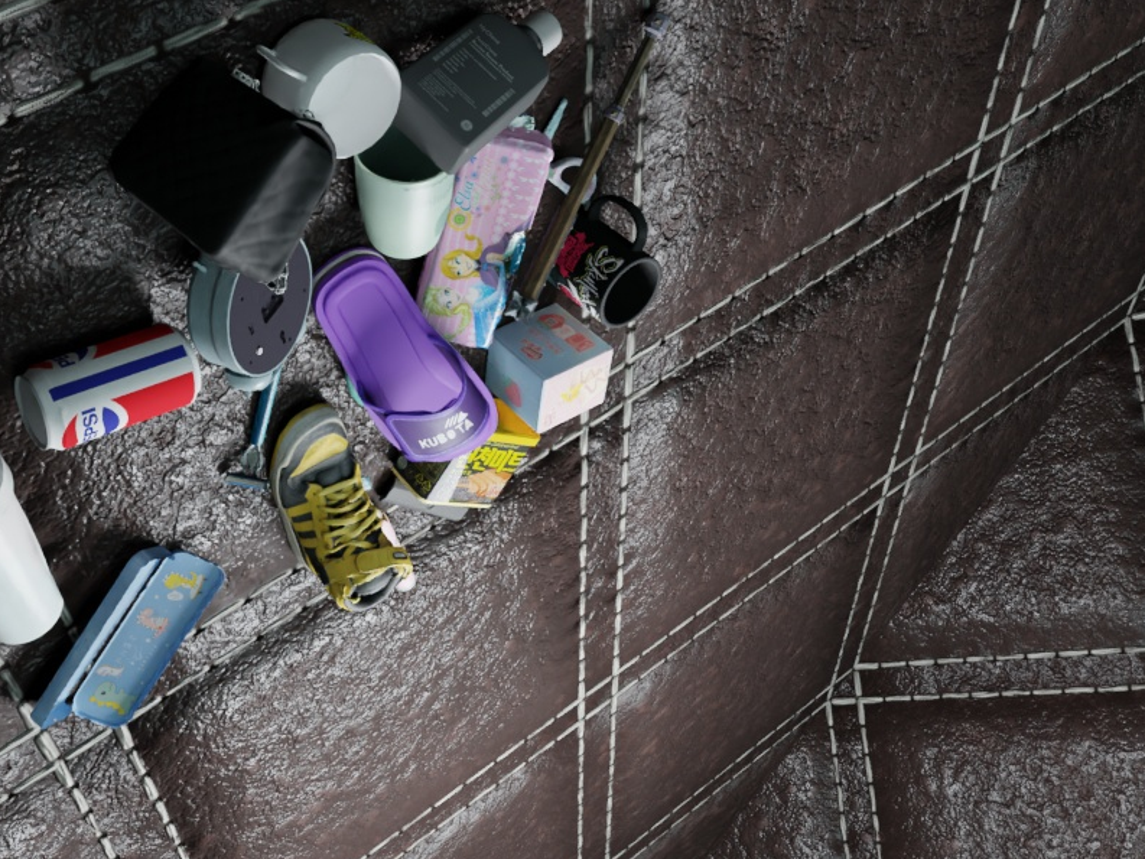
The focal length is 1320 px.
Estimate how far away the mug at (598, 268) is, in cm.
133.5
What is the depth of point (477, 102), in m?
1.067
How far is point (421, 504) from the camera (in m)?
1.460
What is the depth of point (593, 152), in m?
1.241
